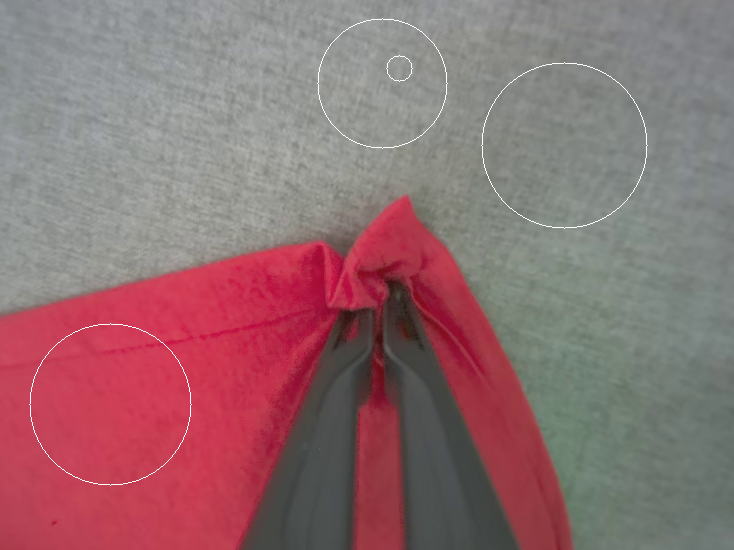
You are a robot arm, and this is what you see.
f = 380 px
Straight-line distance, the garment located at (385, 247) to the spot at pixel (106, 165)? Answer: 6.9 cm
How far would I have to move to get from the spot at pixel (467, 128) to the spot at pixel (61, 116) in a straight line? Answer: 9.5 cm
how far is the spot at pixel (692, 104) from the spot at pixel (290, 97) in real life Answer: 8.7 cm
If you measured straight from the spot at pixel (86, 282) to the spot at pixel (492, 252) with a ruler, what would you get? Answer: 10.0 cm
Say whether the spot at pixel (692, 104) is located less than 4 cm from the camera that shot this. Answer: no
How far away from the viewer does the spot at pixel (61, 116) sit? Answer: 8.7 cm
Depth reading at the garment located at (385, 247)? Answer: 8.4 cm
